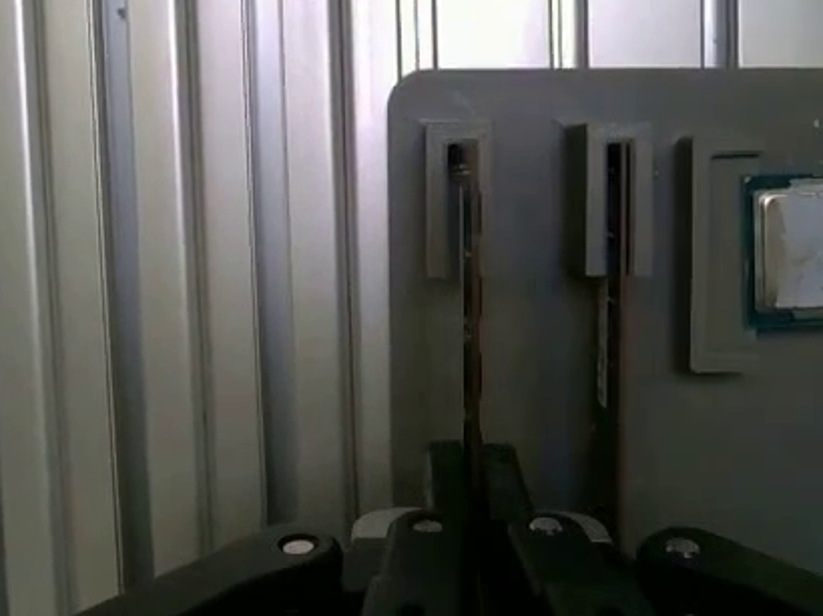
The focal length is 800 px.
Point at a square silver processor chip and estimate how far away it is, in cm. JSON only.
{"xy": [819, 225], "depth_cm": 18.9}
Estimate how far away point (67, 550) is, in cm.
21.1
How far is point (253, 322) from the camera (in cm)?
20.7
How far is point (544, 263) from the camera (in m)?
0.201
